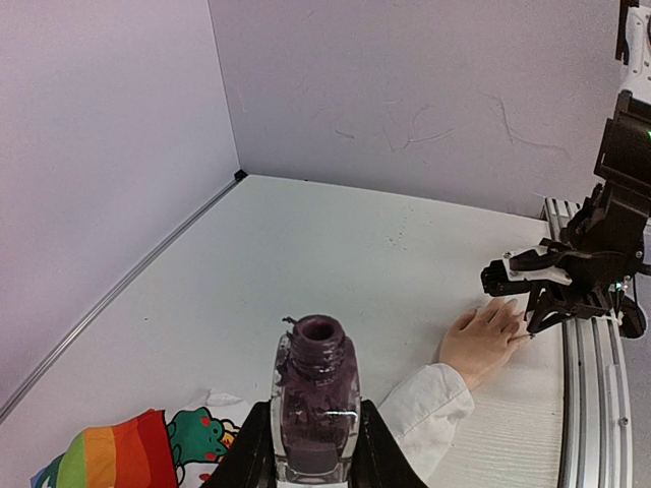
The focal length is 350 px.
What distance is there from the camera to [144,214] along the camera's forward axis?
0.644m

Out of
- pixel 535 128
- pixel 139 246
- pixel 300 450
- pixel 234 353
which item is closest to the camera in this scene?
pixel 300 450

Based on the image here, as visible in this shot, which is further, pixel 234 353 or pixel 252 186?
pixel 252 186

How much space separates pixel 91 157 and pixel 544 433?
770 millimetres

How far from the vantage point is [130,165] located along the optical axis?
0.587 metres

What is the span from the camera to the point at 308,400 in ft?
0.245

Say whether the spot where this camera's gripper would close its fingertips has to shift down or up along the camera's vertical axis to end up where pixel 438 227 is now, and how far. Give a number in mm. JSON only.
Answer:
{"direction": "up", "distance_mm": 71}

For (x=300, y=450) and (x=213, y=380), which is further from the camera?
(x=213, y=380)

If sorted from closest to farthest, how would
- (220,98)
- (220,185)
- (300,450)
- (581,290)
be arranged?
(300,450)
(581,290)
(220,98)
(220,185)

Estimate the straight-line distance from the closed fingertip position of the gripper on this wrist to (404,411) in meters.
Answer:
0.253

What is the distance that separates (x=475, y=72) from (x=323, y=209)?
0.400 m

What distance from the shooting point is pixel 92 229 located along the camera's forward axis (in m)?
0.530

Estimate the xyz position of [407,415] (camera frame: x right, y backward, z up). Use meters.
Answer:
(0.087, -0.296, -0.170)

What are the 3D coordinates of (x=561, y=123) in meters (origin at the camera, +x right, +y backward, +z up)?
(0.458, -0.512, 0.213)

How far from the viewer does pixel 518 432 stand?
0.299 metres

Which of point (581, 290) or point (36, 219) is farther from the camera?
point (36, 219)

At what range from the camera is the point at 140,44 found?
20.89 inches

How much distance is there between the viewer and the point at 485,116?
0.577 metres

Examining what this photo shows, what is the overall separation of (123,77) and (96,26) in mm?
113

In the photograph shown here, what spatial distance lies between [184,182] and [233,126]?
0.693ft

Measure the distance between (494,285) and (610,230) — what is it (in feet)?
0.431

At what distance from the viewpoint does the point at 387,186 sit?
0.763 meters

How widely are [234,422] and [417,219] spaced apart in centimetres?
47.8

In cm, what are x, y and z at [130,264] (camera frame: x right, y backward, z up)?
(-37.3, -62.7, -5.5)

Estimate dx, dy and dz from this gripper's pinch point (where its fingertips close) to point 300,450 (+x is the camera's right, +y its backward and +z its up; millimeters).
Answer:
(-4, 25, 4)

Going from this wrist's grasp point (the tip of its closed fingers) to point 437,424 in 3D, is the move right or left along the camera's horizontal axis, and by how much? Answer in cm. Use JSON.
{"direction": "right", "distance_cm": 11.8}

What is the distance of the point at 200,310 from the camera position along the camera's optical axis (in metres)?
0.507
